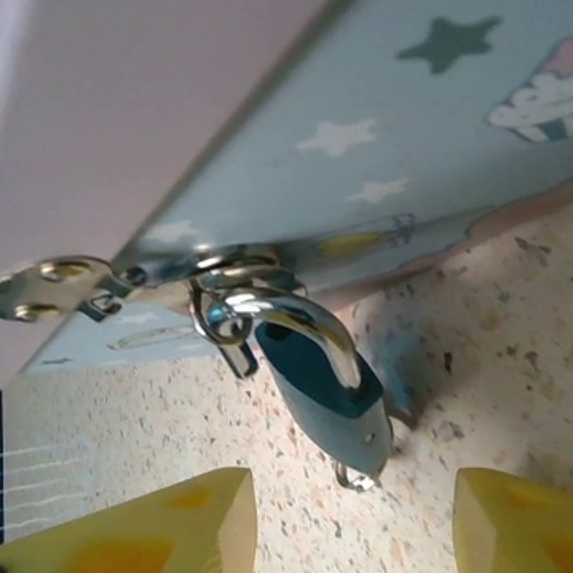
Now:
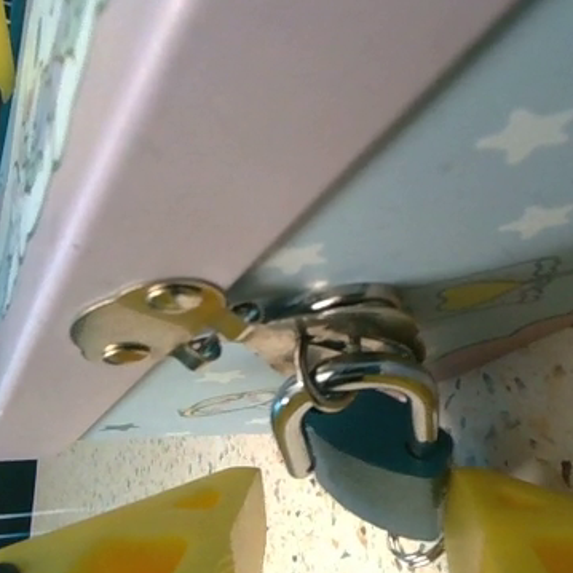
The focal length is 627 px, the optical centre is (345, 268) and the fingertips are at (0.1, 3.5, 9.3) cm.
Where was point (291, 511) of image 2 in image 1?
[232, 422]
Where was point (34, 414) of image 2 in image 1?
out of view
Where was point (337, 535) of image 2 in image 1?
[272, 437]
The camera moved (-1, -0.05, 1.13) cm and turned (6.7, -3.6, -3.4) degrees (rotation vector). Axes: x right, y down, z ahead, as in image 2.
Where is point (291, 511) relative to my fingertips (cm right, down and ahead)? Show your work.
Same point in image 1: (232, 422)
Lens distortion: small
Without the rotation = (232, 422) rotated by (-6.7, 3.6, 3.4) degrees = (258, 494)
Disparity in x = 258 - 291 = -33 px
Pixels from centre = 258 - 345 = -87 px
Depth = (focal length * move right - pixels from centre * move ahead) / disparity = (627 * (-1) - (-87) * 1.13) / (-33) = (-627 - (-98.31)) / (-33) = -528.69 / (-33) = 16.0 cm
Right of the camera = (x - centre x) * depth / focal length = (291 - 345) * 16.0 / 627 = -1.4 cm
Down from the camera = (y - centre y) * depth / focal length = (511 - 268) * 16.0 / 627 = 6.2 cm
Offset = (right, down, depth) - fingertips = (-1.4, 6.2, 16.0) - (0.1, 3.5, 9.3) = (-1.5, 2.7, 6.7) cm
Would closing now pinch that exact spot? no
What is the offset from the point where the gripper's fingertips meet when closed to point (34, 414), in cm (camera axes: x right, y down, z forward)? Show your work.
Same point in image 1: out of view, so can't triangulate
Estimated depth ≈ 9.4 cm
Right of the camera = (x - centre x) * depth / focal length = (34 - 345) * 9.4 / 627 = -4.7 cm
Down from the camera = (y - centre y) * depth / focal length = (414 - 268) * 9.4 / 627 = 2.2 cm
Offset = (right, down, depth) - fingertips = (-4.7, 2.2, 9.4) - (0.1, 3.5, 9.3) = (-4.8, -1.3, 0.1) cm
Would closing now pinch that exact spot? maybe
